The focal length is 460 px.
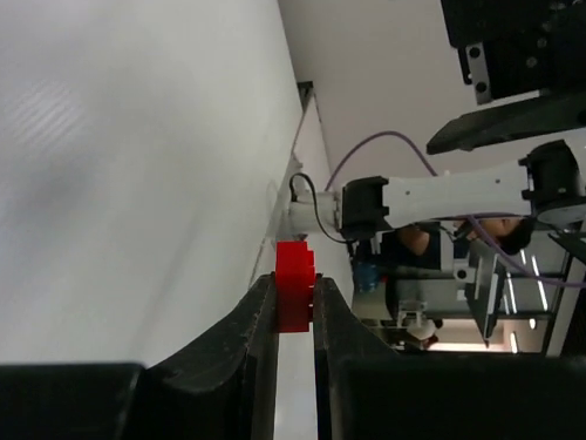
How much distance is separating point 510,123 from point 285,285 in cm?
15.0

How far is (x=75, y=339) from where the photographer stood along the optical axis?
295 mm

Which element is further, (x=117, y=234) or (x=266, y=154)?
(x=266, y=154)

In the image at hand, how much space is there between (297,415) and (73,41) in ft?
2.053

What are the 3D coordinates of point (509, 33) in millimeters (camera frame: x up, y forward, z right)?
(100, 240, 116)

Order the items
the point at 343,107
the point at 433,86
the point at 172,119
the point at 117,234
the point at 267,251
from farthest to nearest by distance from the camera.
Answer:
the point at 343,107 > the point at 433,86 > the point at 267,251 > the point at 172,119 > the point at 117,234

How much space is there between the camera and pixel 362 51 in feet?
2.758

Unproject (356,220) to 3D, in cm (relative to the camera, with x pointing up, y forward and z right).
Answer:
(0.0, 67.0, 9.4)

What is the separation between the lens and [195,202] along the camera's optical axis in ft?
1.485

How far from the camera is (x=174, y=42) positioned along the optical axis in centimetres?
42.7

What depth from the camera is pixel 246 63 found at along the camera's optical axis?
603 millimetres

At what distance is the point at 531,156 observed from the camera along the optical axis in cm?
56.3

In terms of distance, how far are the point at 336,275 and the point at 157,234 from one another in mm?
774

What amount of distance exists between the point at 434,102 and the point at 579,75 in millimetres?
687

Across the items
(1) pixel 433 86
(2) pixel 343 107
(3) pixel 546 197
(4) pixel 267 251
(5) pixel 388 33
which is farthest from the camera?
(2) pixel 343 107

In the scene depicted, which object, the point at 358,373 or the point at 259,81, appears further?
the point at 259,81

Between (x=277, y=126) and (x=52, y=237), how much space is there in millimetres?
475

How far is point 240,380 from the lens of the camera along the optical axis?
7.3 cm

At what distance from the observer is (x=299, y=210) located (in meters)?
0.719

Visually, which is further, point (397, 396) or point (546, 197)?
point (546, 197)

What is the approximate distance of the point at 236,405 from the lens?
0.230 feet

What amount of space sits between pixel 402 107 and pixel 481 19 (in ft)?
2.235

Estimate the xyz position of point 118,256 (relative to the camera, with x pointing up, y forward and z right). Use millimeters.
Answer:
(-27, 340, -126)
